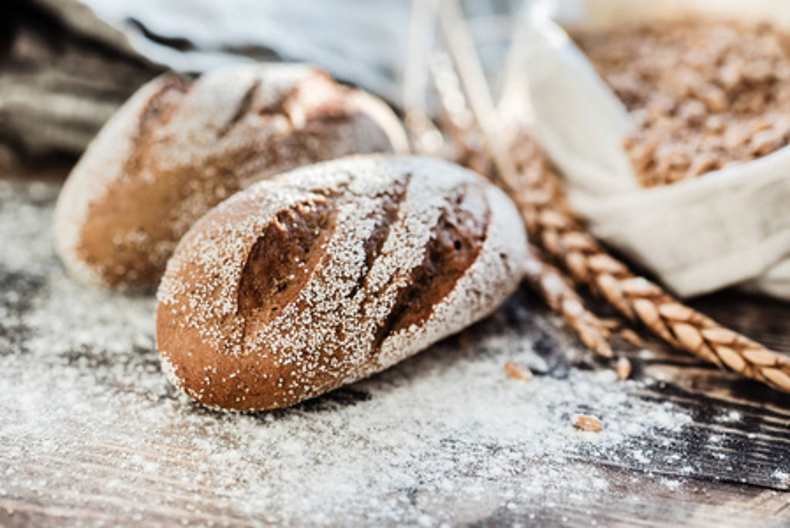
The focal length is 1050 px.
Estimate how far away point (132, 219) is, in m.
0.419
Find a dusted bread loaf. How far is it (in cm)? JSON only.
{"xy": [333, 277], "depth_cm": 35.5}
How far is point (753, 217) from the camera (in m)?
0.400
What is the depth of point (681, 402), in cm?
37.3
